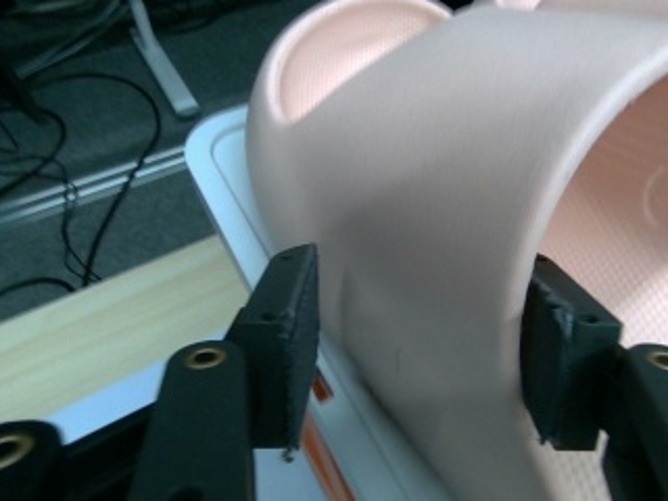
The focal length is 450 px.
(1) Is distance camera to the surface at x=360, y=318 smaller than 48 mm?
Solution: no
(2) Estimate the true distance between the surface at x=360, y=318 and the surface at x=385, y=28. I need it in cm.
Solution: 11.1 cm
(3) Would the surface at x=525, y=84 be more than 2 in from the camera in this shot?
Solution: yes
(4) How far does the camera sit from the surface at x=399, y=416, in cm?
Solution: 11.4 cm
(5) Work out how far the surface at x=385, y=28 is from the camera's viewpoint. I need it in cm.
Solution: 16.3 cm
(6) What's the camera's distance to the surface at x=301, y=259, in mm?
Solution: 96 mm
